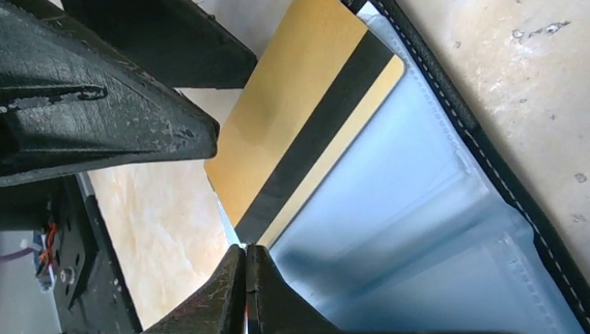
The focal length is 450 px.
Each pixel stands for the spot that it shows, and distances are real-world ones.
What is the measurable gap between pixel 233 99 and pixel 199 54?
2.6 cm

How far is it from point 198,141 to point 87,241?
0.731 ft

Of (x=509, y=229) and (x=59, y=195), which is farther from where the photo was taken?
(x=59, y=195)

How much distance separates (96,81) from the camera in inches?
4.84

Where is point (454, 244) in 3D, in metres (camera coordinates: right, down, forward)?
(0.037, 0.018, 0.106)

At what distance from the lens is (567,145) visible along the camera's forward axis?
0.101 metres

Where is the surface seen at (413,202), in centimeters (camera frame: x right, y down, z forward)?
(2.9, 0.9, 11.4)

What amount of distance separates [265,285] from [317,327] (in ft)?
0.080

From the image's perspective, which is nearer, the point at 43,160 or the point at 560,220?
the point at 560,220

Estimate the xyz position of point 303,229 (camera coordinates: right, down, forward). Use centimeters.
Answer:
(0.2, 2.0, 14.3)

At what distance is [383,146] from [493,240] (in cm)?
3.7

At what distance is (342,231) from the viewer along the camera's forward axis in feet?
0.431

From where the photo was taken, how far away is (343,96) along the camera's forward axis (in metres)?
0.131

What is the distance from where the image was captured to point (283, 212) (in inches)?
5.84

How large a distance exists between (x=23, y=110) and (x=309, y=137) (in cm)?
8.8

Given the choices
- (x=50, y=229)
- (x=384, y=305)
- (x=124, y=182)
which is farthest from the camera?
(x=50, y=229)

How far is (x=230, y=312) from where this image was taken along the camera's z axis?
0.088 meters

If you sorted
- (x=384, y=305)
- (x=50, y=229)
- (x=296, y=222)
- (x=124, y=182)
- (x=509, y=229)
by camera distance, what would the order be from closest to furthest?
(x=509, y=229)
(x=384, y=305)
(x=296, y=222)
(x=124, y=182)
(x=50, y=229)

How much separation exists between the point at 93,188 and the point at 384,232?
26.7 cm

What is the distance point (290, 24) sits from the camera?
5.93 inches

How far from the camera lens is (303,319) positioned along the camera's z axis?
0.273ft

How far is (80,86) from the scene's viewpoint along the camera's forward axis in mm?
124

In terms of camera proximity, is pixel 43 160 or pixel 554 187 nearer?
pixel 554 187
